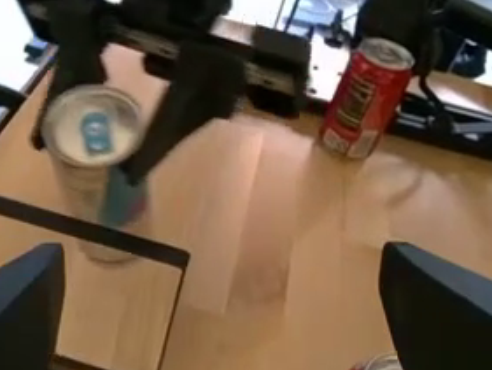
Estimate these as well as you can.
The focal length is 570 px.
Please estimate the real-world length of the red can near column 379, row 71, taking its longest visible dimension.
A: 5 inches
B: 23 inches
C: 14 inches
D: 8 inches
A: 5 inches
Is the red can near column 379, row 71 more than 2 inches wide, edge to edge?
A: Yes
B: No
A: Yes
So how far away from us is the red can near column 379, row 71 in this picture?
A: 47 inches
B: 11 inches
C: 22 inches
C: 22 inches
